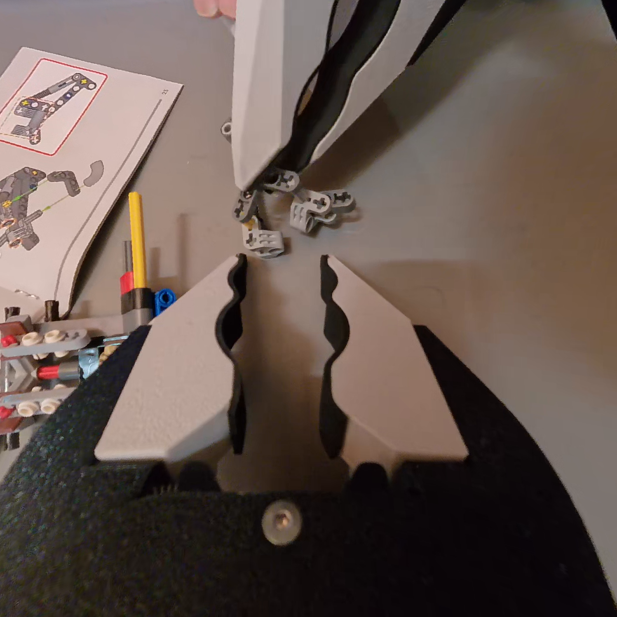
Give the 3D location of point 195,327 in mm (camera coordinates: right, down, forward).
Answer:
(-33, 5, 92)

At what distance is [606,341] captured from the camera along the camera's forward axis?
5.92 inches

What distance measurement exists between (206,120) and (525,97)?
167 millimetres

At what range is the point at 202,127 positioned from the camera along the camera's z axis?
169 millimetres

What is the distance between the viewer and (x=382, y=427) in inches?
2.77

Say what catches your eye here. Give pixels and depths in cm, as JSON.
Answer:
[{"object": "grey table", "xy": [446, 284], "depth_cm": 15.4}, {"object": "partly built grey model", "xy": [39, 361], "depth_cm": 12.9}, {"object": "open instruction booklet", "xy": [61, 155], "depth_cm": 15.8}, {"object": "yellow axle", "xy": [137, 237], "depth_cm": 12.3}]

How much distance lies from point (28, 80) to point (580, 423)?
31.9 cm

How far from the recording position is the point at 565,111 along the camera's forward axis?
0.175 metres

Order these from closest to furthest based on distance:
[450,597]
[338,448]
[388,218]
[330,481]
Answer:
[450,597] < [338,448] < [330,481] < [388,218]

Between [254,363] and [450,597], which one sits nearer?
[450,597]

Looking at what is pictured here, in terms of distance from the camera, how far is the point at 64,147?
0.524 ft

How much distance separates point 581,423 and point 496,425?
10.0 cm

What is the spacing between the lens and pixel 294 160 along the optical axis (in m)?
0.122

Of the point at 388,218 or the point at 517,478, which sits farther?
the point at 388,218

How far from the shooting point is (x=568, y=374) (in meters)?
0.147

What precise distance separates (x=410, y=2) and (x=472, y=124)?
0.299 ft

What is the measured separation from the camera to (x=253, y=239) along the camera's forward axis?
14.2 cm

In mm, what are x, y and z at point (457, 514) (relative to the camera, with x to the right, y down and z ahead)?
(24, 33, 58)
